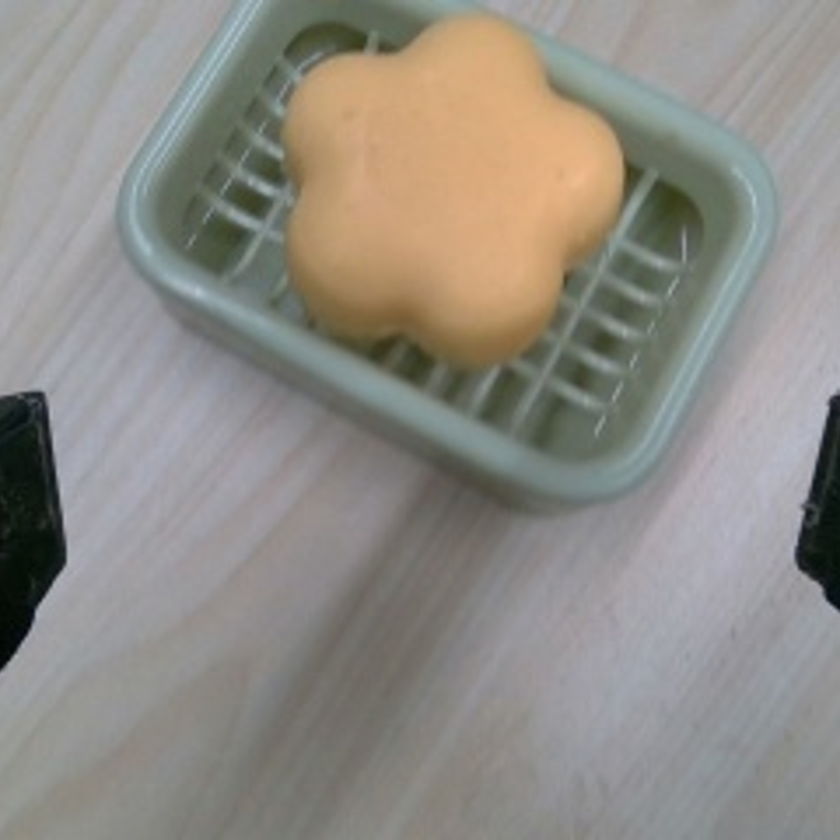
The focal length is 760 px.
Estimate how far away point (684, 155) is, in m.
0.15
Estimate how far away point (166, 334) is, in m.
0.18
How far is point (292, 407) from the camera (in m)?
0.18
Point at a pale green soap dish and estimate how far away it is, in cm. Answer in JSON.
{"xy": [551, 425], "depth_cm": 17.5}
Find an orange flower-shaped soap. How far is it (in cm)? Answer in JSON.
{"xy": [456, 173], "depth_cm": 13.8}
